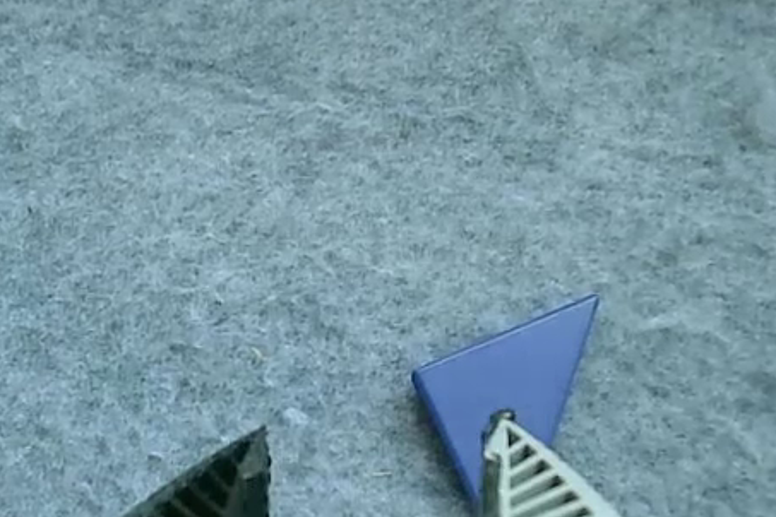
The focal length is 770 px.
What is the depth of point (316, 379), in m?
0.187
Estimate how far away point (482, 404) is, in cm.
17.2
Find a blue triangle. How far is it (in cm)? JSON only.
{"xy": [523, 368], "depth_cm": 17.4}
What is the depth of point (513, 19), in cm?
21.5
